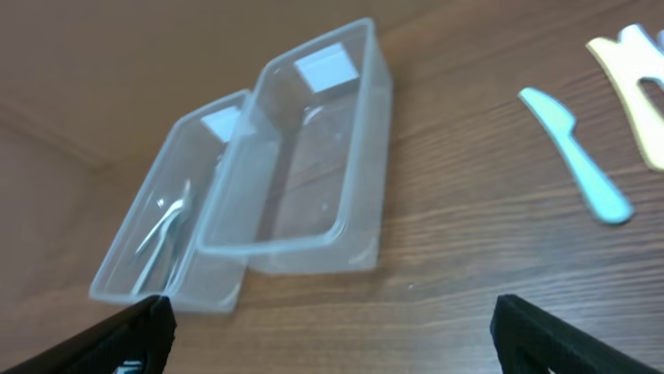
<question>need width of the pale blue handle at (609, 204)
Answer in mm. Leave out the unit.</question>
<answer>22</answer>
